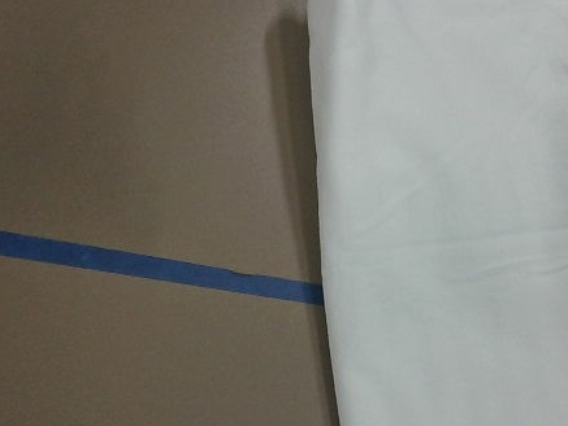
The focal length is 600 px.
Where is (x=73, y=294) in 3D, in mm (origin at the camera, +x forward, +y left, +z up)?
(253, 88, -34)

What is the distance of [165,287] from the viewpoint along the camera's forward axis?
266 mm

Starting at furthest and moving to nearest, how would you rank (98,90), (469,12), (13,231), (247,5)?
(469,12) > (247,5) > (98,90) > (13,231)

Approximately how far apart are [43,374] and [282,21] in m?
0.200

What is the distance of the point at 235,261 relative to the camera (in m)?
0.281

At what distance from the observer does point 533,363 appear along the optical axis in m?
0.317

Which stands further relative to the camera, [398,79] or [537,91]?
[537,91]

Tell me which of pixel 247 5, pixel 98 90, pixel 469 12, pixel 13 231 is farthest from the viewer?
pixel 469 12

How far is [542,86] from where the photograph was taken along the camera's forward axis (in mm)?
340

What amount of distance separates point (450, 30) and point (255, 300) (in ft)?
0.577

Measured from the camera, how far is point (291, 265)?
0.291 m

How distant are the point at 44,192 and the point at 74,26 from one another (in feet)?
0.251

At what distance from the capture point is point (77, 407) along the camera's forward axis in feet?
0.812

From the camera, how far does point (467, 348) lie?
1.002 feet

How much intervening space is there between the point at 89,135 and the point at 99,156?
0.033ft

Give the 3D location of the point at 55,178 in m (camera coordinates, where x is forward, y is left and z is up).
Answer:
(0.256, 0.098, 0.015)

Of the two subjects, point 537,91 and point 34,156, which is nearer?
point 34,156

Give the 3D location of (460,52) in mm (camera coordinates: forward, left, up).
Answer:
(323, -94, 85)

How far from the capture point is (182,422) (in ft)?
0.862

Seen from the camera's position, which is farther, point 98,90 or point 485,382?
point 485,382

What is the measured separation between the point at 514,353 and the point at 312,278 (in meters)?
0.113

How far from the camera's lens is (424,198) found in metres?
0.304

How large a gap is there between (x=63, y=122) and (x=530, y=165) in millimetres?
241
